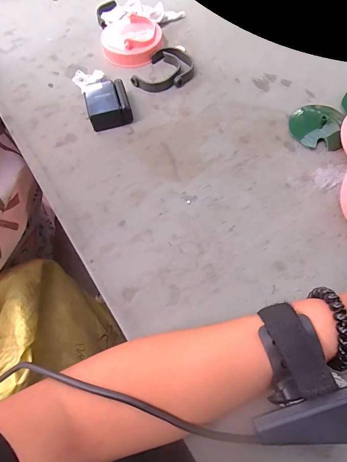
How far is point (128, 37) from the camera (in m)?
0.44
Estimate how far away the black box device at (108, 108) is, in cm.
39.4
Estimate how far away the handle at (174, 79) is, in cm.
42.7
